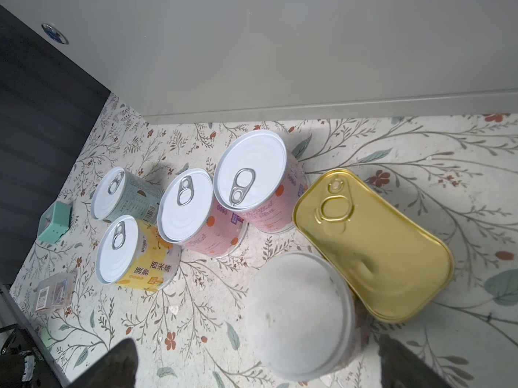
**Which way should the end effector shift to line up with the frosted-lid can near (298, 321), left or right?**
Right

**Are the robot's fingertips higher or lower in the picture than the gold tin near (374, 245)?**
Lower

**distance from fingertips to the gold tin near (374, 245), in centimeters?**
About 10cm

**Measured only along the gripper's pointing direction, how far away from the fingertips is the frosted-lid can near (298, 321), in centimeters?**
About 3cm

